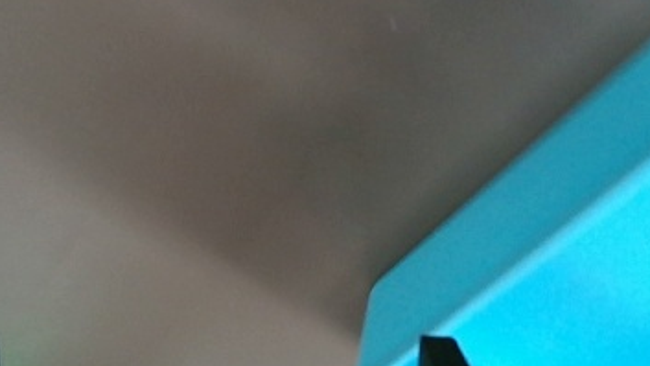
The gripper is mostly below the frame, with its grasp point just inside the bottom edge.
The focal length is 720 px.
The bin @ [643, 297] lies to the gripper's right.
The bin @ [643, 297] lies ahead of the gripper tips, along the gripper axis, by 28.0 centimetres.
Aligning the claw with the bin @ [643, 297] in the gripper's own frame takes 25.9 centimetres right and 10.4 centimetres down.
